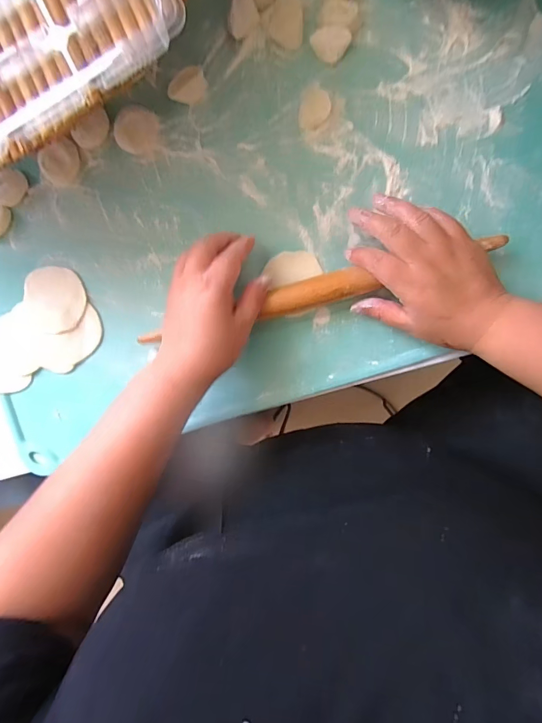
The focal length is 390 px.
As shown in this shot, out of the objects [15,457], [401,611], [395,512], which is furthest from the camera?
[15,457]

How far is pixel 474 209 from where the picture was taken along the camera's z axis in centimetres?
34.1

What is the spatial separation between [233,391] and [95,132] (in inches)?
10.89

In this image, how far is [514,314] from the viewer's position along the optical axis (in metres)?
0.285

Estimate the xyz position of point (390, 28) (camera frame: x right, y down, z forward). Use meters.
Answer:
(0.104, -0.290, 0.340)

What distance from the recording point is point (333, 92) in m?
0.345

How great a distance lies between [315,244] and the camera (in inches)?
14.10

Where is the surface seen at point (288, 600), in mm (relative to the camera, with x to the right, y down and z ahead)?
(8, 113, 183)

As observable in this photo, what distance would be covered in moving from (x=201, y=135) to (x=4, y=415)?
34.2 centimetres

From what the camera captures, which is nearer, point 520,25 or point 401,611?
point 401,611

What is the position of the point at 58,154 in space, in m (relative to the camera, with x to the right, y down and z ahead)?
(-0.203, -0.197, 0.372)

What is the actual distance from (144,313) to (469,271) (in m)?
0.285

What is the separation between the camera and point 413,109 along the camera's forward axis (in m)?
0.341

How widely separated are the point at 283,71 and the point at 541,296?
30.6cm

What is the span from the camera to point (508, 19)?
1.079ft

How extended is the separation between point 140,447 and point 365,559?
172mm

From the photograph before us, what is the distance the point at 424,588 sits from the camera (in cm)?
17.2

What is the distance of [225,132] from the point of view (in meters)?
0.360

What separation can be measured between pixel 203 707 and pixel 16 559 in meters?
0.165

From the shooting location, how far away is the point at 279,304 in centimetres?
33.7

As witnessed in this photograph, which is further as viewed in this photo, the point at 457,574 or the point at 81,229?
the point at 81,229

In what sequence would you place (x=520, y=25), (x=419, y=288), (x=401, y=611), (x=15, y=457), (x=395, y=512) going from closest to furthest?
(x=401, y=611), (x=395, y=512), (x=419, y=288), (x=520, y=25), (x=15, y=457)

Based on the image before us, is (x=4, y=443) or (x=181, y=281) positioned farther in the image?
(x=4, y=443)
